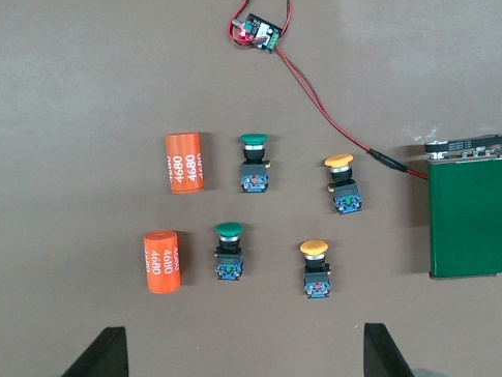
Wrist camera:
Question: Sweeping a sheet leftward across the whole view, which ends up covered last: the orange cylinder @ (183, 146) or the yellow-capped button @ (313, 248)? Format: JSON
Answer: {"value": "the orange cylinder"}

Question: If a sheet were pulled sideways across the picture so it covered the yellow-capped button @ (313, 248) before the orange cylinder @ (183, 146), which side would it come from, right or left? Format: JSON
Answer: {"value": "right"}

Question: Taking the green-capped button @ (227, 230) as zero, is the gripper's sideways error toward the camera's right or left? Format: JSON
Answer: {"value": "right"}

